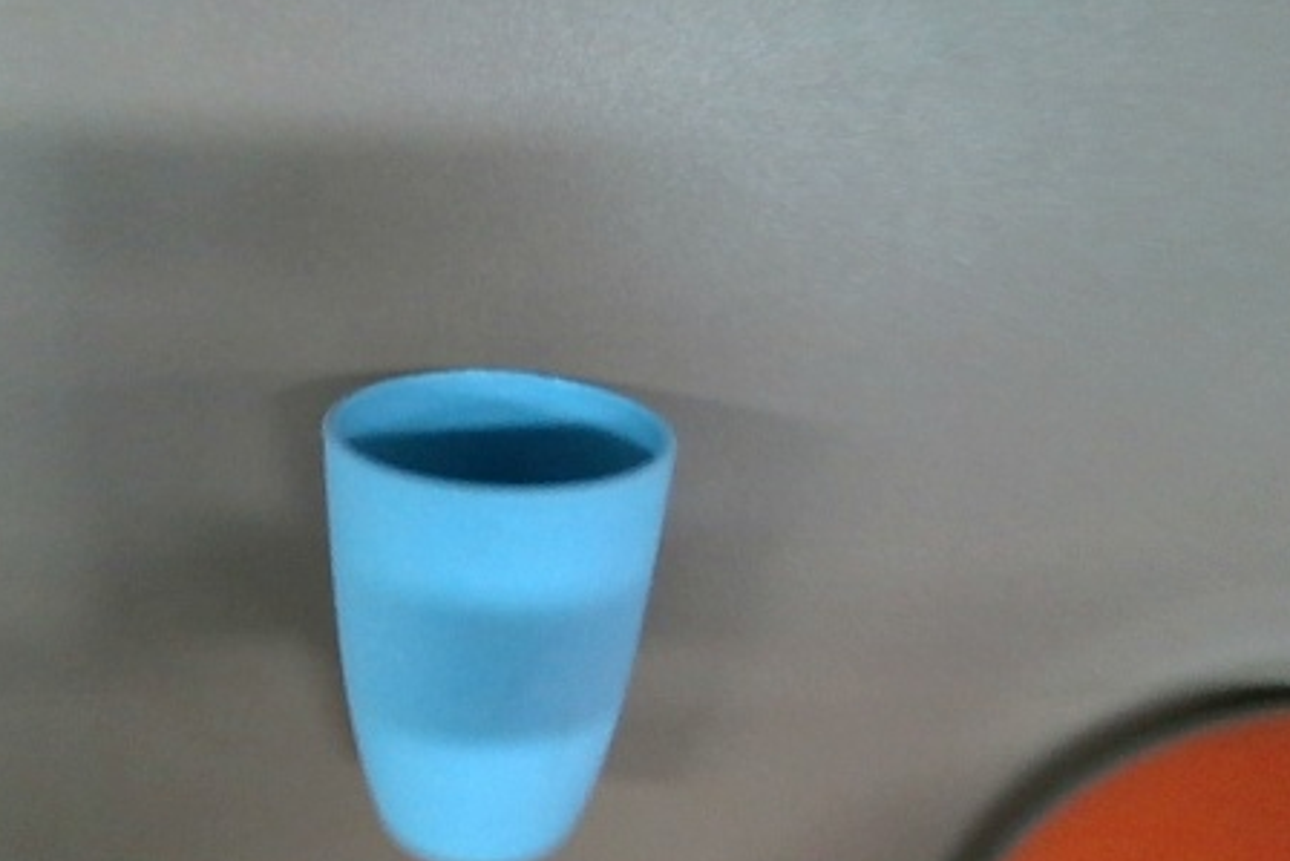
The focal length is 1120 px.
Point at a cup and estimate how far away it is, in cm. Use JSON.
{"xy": [493, 614], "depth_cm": 22.7}
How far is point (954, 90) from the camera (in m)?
0.25
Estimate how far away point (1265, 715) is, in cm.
28.5
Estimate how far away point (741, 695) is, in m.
0.30
